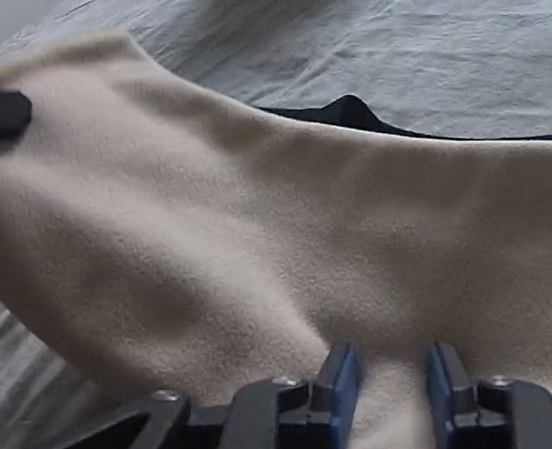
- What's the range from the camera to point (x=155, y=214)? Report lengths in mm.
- 169 mm.
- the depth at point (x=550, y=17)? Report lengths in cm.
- 30.1 cm.
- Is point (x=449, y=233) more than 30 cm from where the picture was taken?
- No.
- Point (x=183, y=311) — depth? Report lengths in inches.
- 6.0 in.
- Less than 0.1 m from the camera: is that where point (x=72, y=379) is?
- No.
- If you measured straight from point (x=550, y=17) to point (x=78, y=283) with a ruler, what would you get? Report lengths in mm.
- 307 mm.
